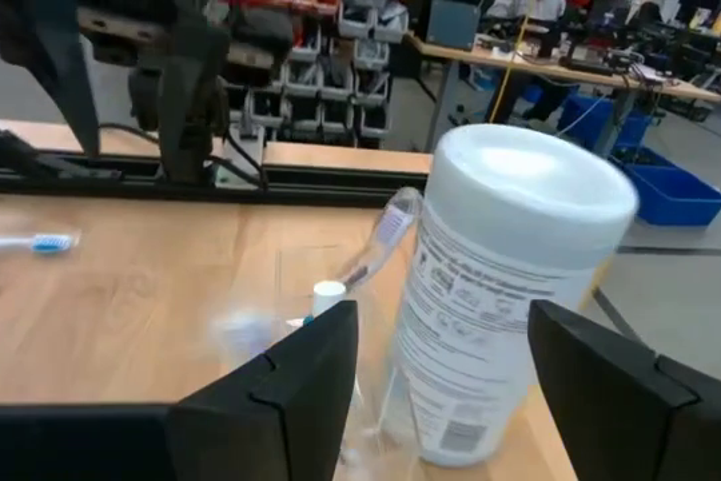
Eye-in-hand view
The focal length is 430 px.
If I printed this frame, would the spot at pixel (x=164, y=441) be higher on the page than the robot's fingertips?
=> No.
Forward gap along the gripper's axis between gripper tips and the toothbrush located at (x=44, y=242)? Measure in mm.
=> 275 mm forward.
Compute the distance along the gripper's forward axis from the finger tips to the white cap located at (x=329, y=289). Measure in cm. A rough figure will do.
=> The white cap located at (x=329, y=289): 16 cm.
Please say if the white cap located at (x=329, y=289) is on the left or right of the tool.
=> For the white cap located at (x=329, y=289), it's left.
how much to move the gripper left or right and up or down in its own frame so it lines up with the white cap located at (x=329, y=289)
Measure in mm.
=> The sideways and vertical offset from the gripper's axis to the white cap located at (x=329, y=289) is 59 mm to the left and 74 mm down.
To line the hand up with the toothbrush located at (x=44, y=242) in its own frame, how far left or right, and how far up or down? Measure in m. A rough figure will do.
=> To center the toothbrush located at (x=44, y=242) on the tool axis, the gripper moves 0.34 m to the left and 0.08 m down.
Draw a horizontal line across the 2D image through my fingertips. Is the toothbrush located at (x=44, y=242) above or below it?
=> In the 2D image, the toothbrush located at (x=44, y=242) is above the fingertips.
